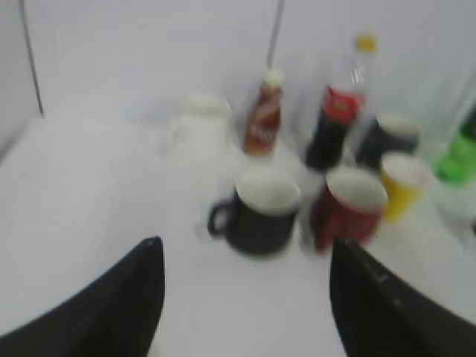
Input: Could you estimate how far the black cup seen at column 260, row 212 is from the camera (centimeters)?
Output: 40.4
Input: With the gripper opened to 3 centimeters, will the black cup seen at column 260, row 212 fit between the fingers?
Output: No.
